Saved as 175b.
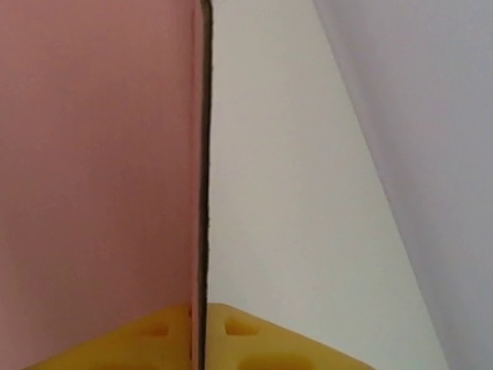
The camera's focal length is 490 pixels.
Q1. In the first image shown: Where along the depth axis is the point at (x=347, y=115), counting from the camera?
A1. about 468 millimetres

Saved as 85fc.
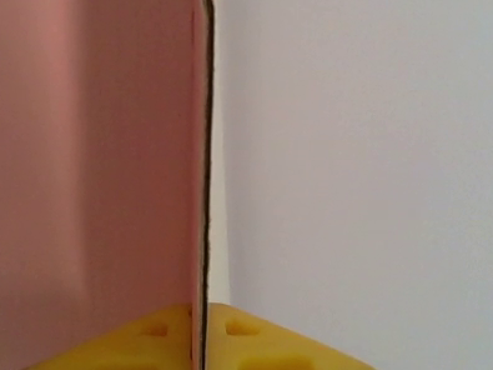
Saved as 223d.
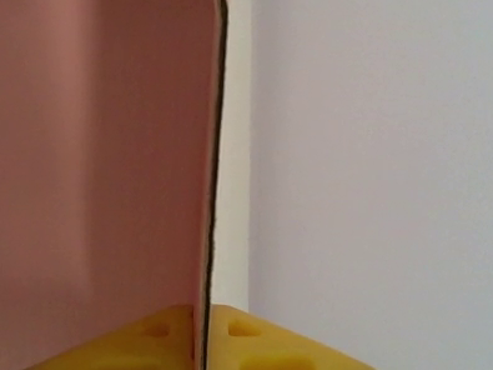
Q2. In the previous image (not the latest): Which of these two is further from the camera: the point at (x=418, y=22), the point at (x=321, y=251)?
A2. the point at (x=321, y=251)

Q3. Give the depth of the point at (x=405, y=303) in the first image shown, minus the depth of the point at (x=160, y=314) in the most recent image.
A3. 409 millimetres

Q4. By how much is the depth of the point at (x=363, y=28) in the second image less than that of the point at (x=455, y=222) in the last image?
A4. 66 millimetres

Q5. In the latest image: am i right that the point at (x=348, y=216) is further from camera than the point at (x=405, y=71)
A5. yes

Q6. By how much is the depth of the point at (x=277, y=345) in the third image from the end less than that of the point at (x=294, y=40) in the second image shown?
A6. 377 millimetres

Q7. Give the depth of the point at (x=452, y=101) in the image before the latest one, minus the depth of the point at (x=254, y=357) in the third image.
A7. 367 millimetres

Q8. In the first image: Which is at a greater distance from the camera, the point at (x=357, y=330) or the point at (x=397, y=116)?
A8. the point at (x=397, y=116)

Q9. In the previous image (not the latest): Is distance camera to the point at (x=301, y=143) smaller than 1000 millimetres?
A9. yes

